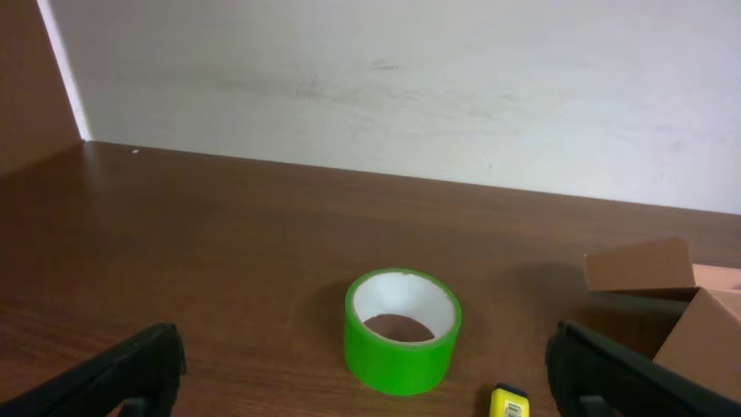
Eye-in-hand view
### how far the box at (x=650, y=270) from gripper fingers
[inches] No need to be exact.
about 12 in

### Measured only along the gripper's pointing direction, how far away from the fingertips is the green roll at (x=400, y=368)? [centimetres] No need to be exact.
about 12 cm

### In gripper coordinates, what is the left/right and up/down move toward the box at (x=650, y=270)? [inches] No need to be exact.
right 9 in / down 4 in

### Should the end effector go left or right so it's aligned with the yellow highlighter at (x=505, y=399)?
right

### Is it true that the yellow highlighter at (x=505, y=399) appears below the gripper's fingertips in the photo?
yes

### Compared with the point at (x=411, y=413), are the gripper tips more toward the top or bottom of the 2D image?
top

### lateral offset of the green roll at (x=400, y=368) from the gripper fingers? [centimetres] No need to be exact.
right 2 cm

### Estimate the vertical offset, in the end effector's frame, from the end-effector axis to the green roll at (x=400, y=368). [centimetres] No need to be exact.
down 14 cm

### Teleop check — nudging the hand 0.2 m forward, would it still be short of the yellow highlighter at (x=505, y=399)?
no

